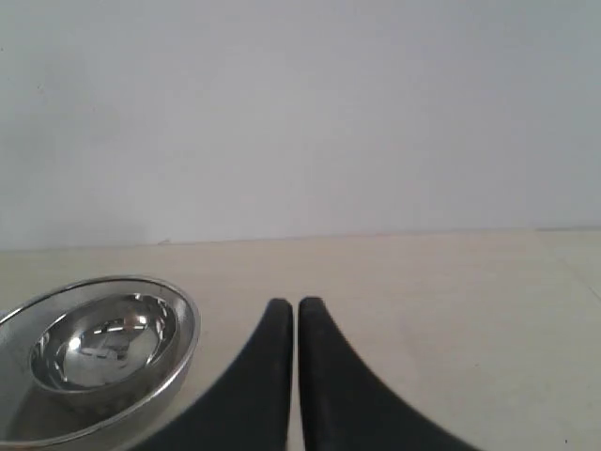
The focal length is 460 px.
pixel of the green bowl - No green bowl in this image.
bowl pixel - column 93, row 349
